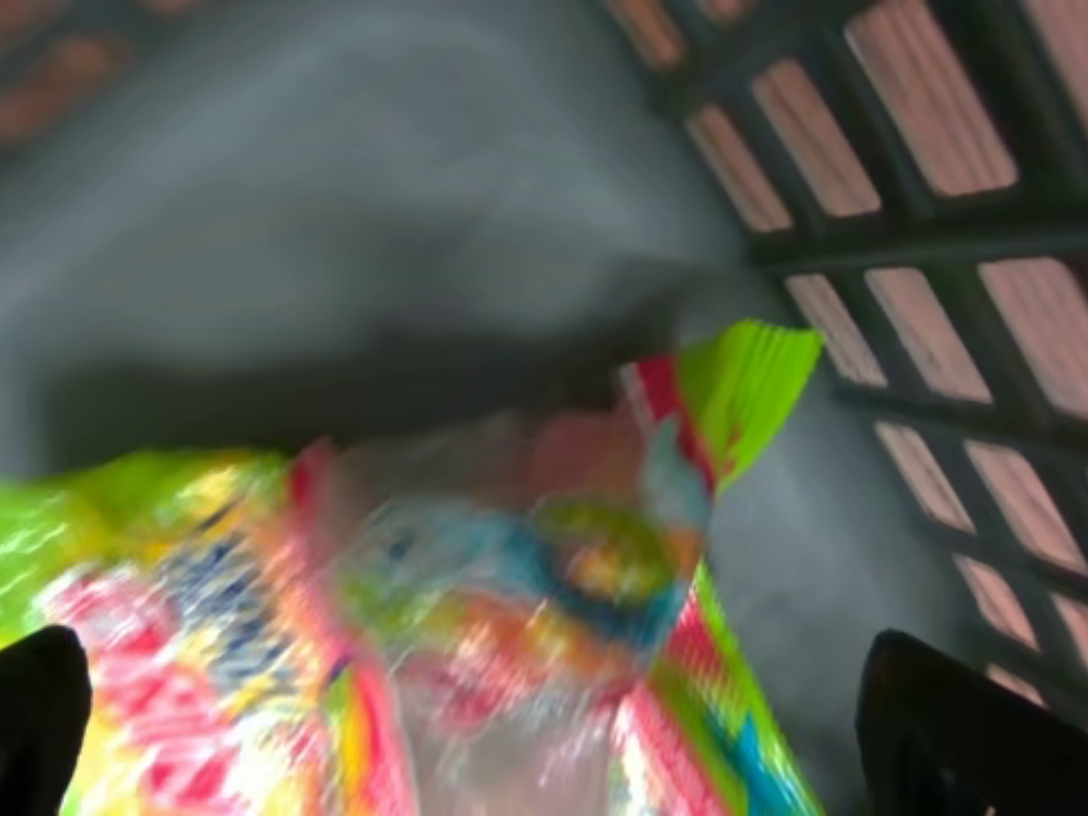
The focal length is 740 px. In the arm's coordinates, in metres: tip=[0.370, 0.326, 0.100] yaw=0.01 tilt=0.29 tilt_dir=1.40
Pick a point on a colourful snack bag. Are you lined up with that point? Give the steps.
Colourful snack bag: at (415, 592)
Going straight down, the gripper lands at: (447, 553)
Offset right in the image: about -0.006 m
Offset up in the image: about -0.007 m
Image right, in the arm's axes = (cos(yaw), sin(yaw)) = (cos(0.01), sin(0.01)) = (1.000, 0.010)
Image up, in the arm's axes = (-sin(yaw), cos(yaw)) = (-0.010, 1.000)
Move = offset right * image right + offset up * image up = -0.006 * (1.000, 0.010) + (-0.007) * (-0.010, 1.000) = (-0.006, -0.007) m
Goal = tip + move = (0.370, 0.326) + (-0.006, -0.007) = (0.364, 0.319) m
Distance to move = sqrt((-0.006)^2 + (-0.007)^2) = 0.009 m
Lined up (within 0.02 m)? 0.009 < 0.02, so yes
